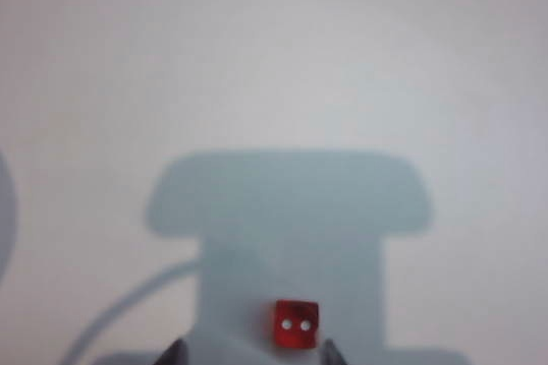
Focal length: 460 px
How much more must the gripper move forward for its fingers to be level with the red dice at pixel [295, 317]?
~2.4 centimetres
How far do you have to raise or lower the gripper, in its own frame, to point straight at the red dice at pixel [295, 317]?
down: 2.2 centimetres
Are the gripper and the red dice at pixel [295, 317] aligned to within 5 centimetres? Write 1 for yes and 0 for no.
1
